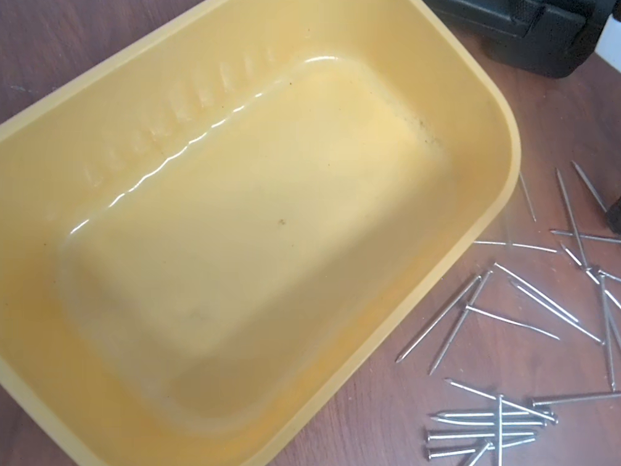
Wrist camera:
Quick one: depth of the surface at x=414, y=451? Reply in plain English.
Looking through the camera, the surface at x=414, y=451 is about 22.5 centimeters away.
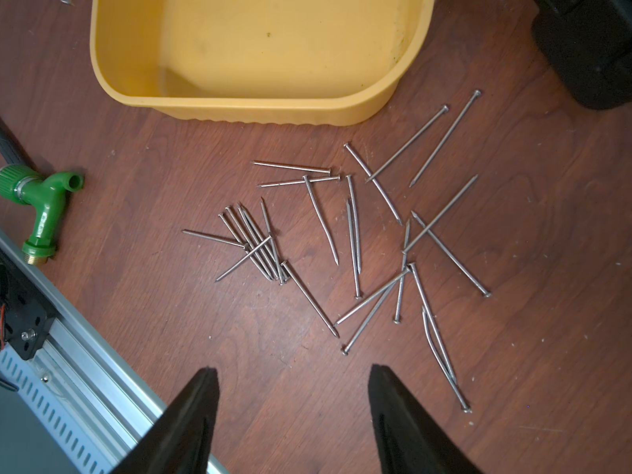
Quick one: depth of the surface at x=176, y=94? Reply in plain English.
Looking through the camera, the surface at x=176, y=94 is about 24.0 centimeters away.
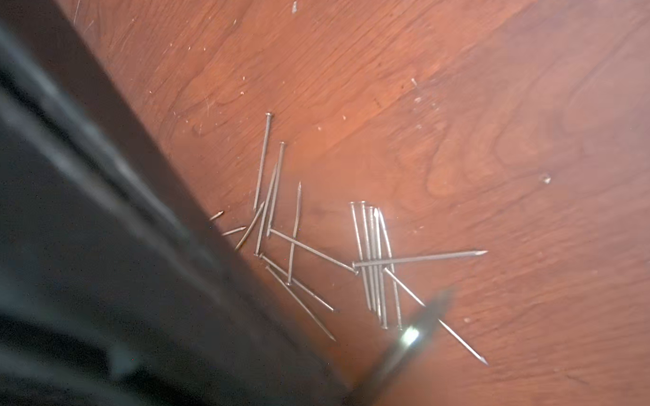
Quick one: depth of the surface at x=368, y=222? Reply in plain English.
Looking through the camera, the surface at x=368, y=222 is about 21.9 centimeters away.
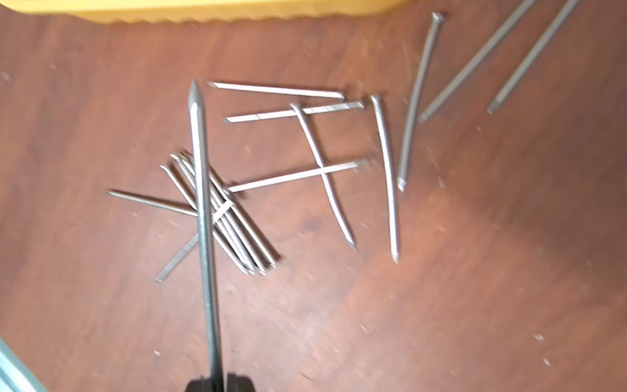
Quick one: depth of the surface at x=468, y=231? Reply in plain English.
Looking through the camera, the surface at x=468, y=231 is about 19.7 centimeters away.
